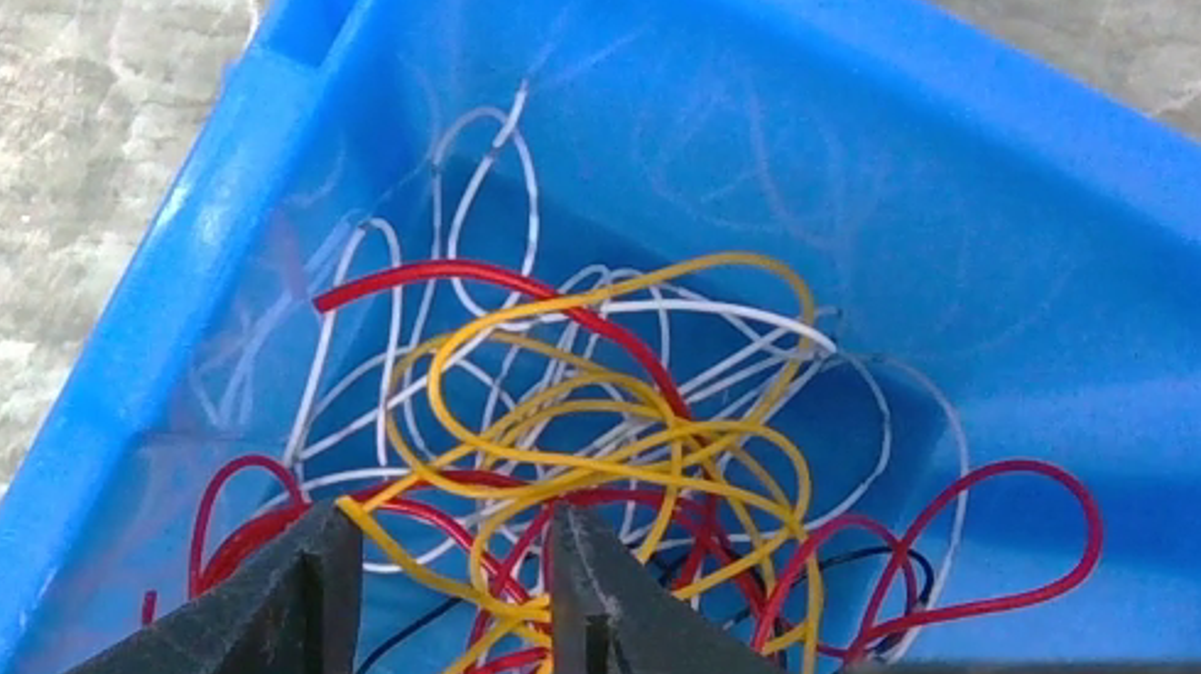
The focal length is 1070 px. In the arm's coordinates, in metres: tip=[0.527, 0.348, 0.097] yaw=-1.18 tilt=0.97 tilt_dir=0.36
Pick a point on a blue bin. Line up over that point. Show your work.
Blue bin: at (1172, 334)
Spot straight below the gripper: (453, 522)
Error right in the picture: about 0.101 m
Error up in the picture: about 0.028 m
Picture right, in the arm's axes = (cos(yaw), sin(yaw)) = (cos(-1.18), sin(-1.18)) = (0.381, -0.925)
Picture up, in the arm's axes = (-sin(yaw), cos(yaw)) = (0.925, 0.381)
Move = error right * picture right + error up * picture up = 0.101 * (0.381, -0.925) + 0.028 * (0.925, 0.381) = (0.064, -0.083) m
Target = tip + move = (0.527, 0.348) + (0.064, -0.083) = (0.591, 0.265) m
Length of the move = sqrt(0.064^2 + (-0.083)^2) = 0.105 m
Lined up already (within 0.02 m)? 0.105 >= 0.02, so no
